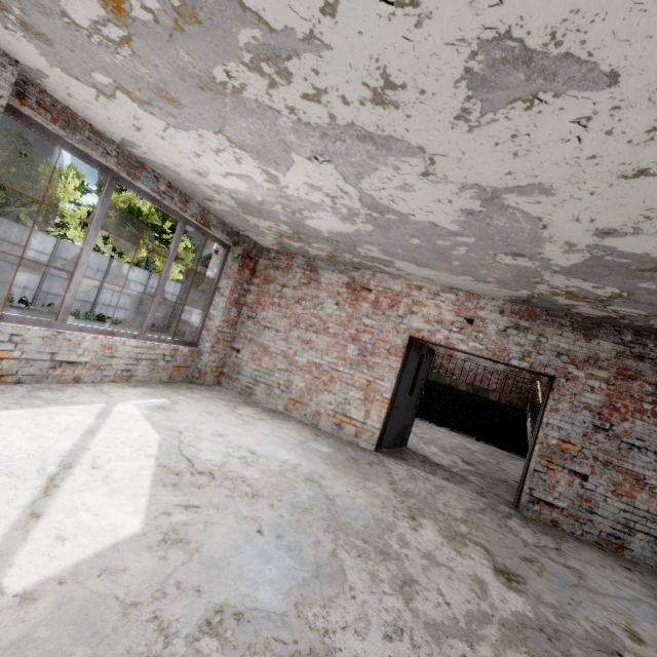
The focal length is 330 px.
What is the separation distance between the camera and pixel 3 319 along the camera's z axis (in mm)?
3719

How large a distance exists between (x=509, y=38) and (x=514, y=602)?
392cm

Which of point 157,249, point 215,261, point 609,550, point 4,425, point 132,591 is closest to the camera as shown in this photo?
point 132,591

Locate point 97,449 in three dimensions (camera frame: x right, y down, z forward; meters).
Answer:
(-2.16, 1.12, 3.06)

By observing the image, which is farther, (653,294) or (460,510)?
(460,510)

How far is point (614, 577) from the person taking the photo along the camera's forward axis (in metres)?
3.86

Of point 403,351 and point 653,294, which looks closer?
point 653,294

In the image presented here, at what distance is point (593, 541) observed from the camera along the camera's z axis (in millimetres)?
4770

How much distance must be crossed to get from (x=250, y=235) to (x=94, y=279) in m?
16.8

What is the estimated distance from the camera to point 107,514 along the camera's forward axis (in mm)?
2268

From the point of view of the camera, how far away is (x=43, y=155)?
6906cm

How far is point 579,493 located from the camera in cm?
490

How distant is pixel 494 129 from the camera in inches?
82.3

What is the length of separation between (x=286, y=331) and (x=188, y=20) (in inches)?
204

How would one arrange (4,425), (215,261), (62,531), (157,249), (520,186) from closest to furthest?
(62,531)
(520,186)
(4,425)
(215,261)
(157,249)

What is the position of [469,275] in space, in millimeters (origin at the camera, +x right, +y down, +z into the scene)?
(2112, -791, 4914)

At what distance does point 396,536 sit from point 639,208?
3.41 m

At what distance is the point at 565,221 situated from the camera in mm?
2812

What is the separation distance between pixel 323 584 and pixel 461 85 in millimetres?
3259

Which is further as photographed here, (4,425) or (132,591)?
(4,425)

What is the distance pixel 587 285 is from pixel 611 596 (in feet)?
10.9

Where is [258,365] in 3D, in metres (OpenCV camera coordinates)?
(-1.48, 0.79, 6.89)

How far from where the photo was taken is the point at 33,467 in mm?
2514
